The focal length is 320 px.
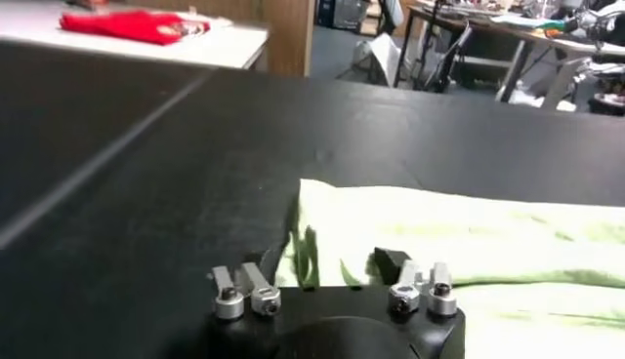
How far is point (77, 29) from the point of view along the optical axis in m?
0.690

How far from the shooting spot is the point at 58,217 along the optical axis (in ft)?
0.796

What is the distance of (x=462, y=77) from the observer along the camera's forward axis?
146.05 inches

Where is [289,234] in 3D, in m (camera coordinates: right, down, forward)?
(-0.019, 0.042, 0.254)

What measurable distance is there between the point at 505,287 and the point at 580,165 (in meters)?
0.282

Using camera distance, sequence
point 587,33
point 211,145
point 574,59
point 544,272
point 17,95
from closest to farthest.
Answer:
point 544,272 → point 211,145 → point 17,95 → point 574,59 → point 587,33

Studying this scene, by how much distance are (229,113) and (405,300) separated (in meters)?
0.350

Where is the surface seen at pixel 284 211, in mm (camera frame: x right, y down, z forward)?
(-25, 26, 277)

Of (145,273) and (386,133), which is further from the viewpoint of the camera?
(386,133)

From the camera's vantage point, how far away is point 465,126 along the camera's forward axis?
0.476 meters

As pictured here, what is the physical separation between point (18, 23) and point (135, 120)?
60.8 cm

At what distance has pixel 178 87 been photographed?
0.489 meters

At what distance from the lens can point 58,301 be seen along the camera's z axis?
0.613ft

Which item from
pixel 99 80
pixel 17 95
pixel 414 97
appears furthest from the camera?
pixel 414 97

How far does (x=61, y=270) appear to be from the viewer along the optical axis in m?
0.204

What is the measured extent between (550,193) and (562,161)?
10.3cm

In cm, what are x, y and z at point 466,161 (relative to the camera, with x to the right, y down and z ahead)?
(18.6, -2.3, 38.8)

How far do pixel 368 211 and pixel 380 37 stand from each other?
3.232 metres

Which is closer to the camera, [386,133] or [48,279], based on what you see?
[48,279]

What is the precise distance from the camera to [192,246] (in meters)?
0.233

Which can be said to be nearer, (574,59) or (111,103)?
(111,103)

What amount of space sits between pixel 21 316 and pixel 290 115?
0.338 m

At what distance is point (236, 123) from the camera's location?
1.333ft
